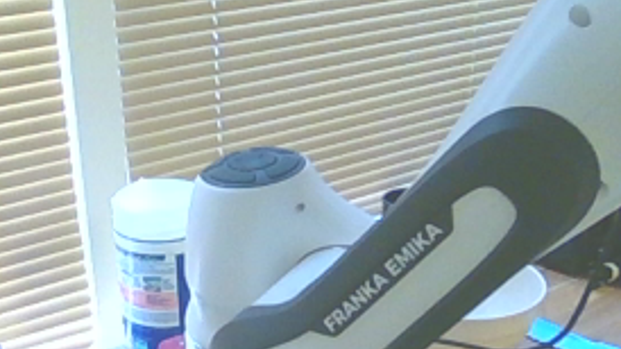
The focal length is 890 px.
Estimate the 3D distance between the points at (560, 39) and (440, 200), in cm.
8.7
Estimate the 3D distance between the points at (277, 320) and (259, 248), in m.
0.093
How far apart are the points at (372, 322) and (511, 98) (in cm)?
12.6
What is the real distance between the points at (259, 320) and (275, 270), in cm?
8.9
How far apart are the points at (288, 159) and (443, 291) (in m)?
0.180
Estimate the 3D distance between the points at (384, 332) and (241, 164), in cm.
17.9
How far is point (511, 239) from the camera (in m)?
0.402
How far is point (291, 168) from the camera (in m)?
0.566
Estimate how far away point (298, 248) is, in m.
0.569
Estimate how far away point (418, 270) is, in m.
0.427
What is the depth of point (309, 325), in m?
0.466
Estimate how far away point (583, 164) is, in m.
0.382
